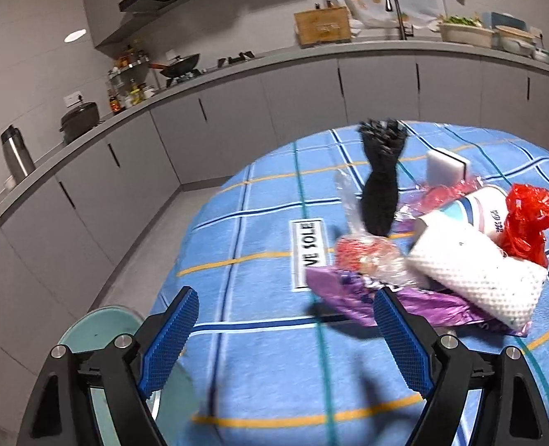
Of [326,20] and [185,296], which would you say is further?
[326,20]

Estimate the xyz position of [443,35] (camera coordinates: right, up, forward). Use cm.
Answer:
(101.4, 115.6, 97.6)

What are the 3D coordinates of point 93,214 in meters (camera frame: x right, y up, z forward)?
(-0.959, 0.046, 1.098)

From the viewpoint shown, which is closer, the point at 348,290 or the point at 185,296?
the point at 185,296

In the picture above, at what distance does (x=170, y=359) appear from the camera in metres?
0.077

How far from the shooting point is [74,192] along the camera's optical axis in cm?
97.7

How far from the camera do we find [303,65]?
115.9 centimetres

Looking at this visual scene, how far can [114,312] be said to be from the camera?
271mm

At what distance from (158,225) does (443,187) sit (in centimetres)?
170.0

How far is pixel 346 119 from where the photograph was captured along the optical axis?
1305mm

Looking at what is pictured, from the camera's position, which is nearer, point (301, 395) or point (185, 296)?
point (185, 296)

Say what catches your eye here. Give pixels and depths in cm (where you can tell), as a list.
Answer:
- red plastic bag (526, 224)
- clear bag (363, 253)
- purple wrapper (409, 307)
- blue checked tablecloth (268, 369): 15.8 cm
- white foam net (475, 274)
- white block (448, 166): 23.8 cm

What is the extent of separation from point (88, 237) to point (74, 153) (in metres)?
0.437

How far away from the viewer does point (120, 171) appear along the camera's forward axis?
1.286 m

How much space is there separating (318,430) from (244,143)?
157.6 cm

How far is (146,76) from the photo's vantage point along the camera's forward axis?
184.5cm

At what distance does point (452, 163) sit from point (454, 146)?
16.4 centimetres

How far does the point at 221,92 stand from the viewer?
1340 millimetres
